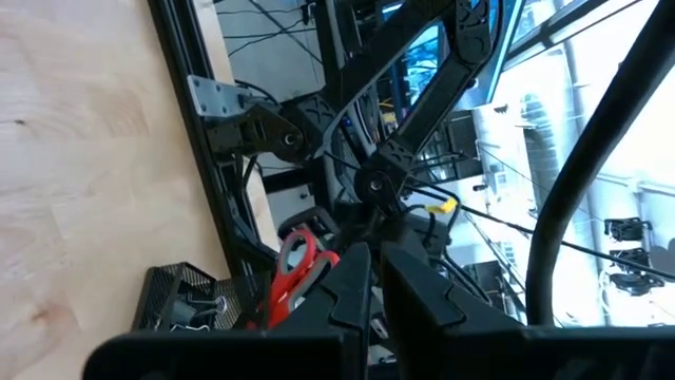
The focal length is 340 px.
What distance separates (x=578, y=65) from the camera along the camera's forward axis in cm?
354.6

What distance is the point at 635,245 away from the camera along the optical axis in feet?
10.332

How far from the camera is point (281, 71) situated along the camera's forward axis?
3474 millimetres

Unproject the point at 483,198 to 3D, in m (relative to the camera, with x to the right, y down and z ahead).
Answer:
(1.891, 0.073, 4.493)

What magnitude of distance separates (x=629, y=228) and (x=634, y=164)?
23.61 inches

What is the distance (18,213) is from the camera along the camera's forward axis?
8.66 inches

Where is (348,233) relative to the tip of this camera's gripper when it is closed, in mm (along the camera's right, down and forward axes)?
(-1, 27, 279)

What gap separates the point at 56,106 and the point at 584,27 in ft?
9.293

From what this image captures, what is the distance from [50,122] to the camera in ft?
0.830

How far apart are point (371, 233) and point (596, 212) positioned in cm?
424.9

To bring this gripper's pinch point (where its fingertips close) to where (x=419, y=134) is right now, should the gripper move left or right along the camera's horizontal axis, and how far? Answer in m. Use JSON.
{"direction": "right", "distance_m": 0.082}

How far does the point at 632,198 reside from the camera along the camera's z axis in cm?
317.8

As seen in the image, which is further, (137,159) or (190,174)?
(190,174)

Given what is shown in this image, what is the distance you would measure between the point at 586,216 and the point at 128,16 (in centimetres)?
443.9

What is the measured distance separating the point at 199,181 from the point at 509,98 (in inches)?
178.54

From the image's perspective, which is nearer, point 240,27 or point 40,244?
point 40,244

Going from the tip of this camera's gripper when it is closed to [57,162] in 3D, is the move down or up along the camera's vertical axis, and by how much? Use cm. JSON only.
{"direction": "up", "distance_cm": 4.2}

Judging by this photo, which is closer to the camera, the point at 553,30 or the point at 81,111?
the point at 81,111

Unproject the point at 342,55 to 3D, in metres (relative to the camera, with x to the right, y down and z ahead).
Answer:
(0.006, -0.397, 0.981)

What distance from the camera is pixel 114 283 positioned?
0.907 ft

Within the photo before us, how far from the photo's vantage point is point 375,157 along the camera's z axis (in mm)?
405

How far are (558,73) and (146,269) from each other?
4496 mm

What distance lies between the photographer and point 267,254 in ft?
1.446

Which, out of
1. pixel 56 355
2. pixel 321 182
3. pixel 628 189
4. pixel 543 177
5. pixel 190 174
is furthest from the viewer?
pixel 543 177

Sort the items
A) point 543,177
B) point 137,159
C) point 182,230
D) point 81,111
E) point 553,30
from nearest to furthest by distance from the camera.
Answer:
point 81,111
point 137,159
point 182,230
point 553,30
point 543,177

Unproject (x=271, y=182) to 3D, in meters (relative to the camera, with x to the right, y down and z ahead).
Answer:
(-0.282, -0.047, 1.405)

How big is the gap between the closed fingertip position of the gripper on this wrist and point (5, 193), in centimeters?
24.8
